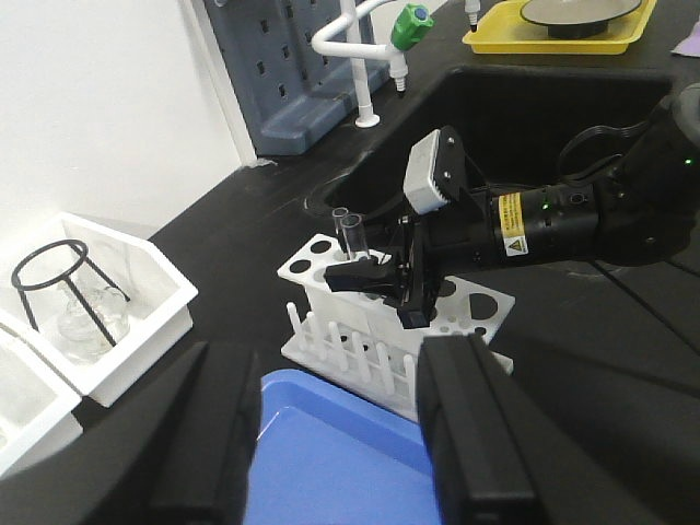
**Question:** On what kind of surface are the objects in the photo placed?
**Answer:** The objects are placed on a black tabletop.

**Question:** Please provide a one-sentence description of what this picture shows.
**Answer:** A black robotic arm with a gripper reaches over a white rack with round holes, with several containers and laboratory fittings around it.

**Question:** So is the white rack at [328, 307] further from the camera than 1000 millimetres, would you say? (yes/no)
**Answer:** no

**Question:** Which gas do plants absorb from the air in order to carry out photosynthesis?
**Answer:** Plants absorb carbon dioxide from the air for photosynthesis.

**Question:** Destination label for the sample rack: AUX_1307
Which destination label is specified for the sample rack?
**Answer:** The specified destination label is AUX_1307.

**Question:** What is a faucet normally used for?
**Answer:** Dispensing and controlling water

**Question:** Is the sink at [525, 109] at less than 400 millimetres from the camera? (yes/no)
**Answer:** no

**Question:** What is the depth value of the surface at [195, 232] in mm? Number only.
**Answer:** 821

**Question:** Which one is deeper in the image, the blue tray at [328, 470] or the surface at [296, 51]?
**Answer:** surface at [296, 51]

